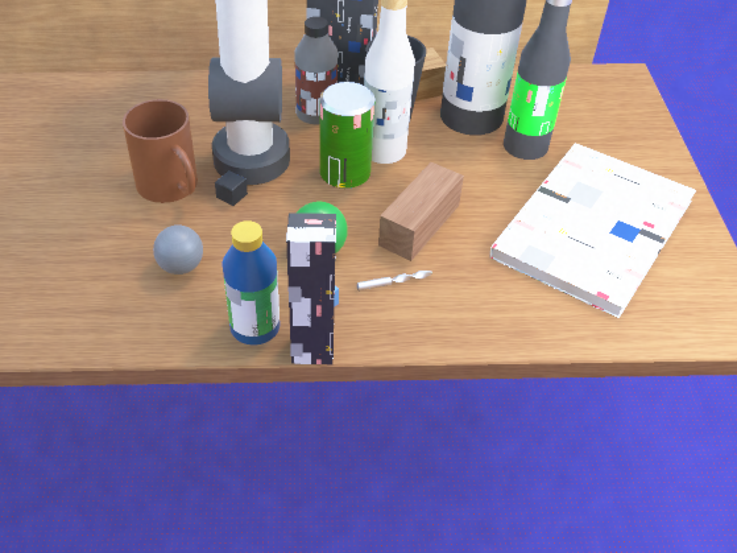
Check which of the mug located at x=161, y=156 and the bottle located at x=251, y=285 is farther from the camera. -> the mug
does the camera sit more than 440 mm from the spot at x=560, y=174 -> yes
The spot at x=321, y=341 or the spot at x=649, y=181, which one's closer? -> the spot at x=321, y=341
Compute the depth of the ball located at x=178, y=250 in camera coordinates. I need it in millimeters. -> around 932 mm
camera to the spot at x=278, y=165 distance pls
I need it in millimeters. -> around 1076 mm
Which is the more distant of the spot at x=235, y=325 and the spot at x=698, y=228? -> the spot at x=698, y=228
